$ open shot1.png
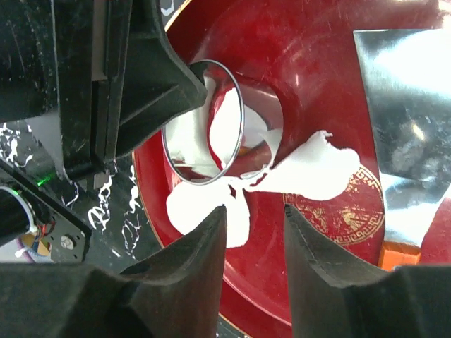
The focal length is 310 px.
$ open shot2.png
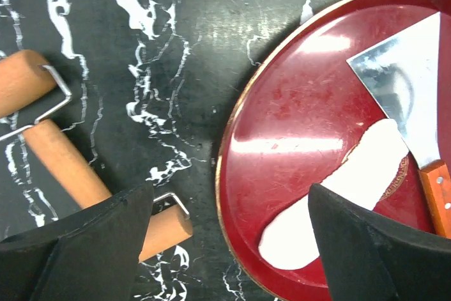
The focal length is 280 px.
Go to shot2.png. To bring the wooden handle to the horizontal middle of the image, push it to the left.
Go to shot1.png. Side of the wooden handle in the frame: right.
